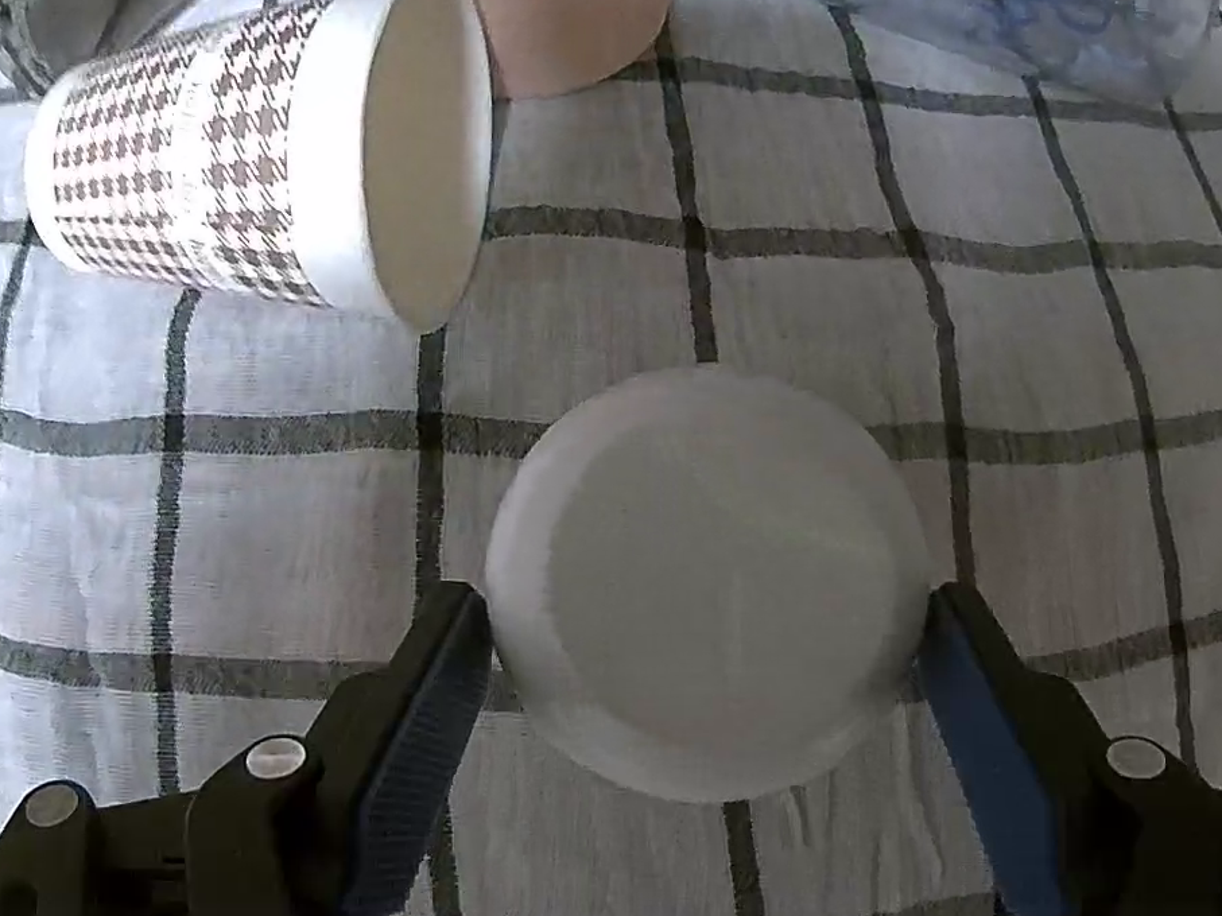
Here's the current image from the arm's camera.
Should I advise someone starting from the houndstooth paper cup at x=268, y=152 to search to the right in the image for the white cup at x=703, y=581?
yes
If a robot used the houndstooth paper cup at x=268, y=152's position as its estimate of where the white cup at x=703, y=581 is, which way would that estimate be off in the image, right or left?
left
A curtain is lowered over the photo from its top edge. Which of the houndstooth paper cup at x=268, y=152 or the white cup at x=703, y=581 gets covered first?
the houndstooth paper cup
